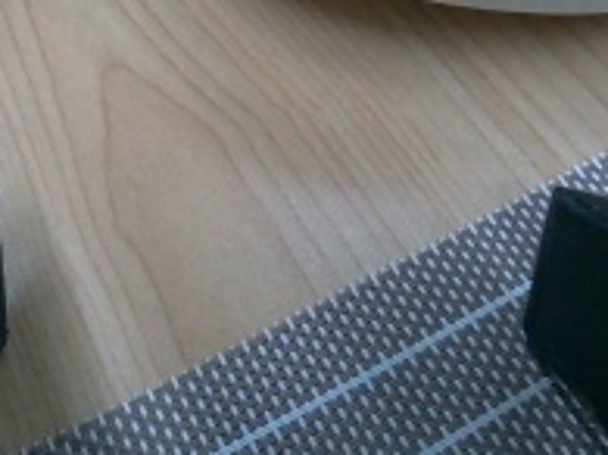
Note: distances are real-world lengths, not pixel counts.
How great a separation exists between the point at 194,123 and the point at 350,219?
0.103 feet

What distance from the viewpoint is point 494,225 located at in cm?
11.5

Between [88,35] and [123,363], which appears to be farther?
[88,35]

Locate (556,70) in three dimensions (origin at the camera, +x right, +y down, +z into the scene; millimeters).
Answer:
(46, -29, 131)

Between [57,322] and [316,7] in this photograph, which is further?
[316,7]

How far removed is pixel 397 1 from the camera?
0.439 feet

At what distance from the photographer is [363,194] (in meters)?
0.115

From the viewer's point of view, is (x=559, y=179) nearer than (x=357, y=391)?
No

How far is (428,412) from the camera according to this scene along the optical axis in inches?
3.94

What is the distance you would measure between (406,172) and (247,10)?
4.4cm

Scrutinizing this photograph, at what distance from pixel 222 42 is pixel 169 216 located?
0.123ft

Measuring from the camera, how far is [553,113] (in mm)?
127

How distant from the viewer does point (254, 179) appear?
0.113 meters

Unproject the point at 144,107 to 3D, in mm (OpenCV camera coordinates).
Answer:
(-28, -21, 116)

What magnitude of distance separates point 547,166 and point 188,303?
6.5cm

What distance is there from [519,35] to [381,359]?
70 mm

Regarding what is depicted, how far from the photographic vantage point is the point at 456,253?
112mm

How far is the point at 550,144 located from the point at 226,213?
0.058 m

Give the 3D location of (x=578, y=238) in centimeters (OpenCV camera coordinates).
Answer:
(3.1, 0.1, 8.5)

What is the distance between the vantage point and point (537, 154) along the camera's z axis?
0.403ft

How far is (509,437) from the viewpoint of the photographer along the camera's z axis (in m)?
0.100
